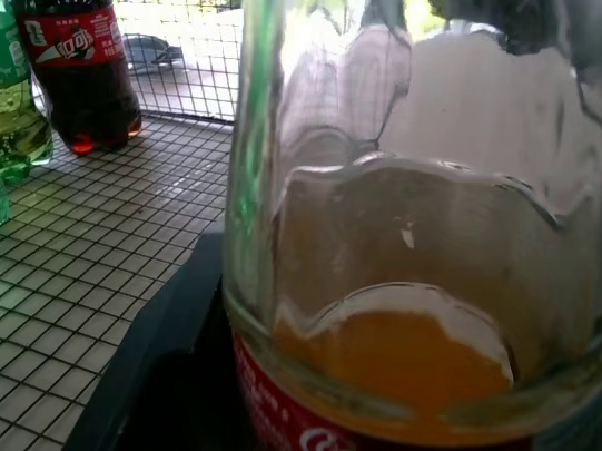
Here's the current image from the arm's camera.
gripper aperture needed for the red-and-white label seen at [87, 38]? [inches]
Around 1.2in, I'd say.

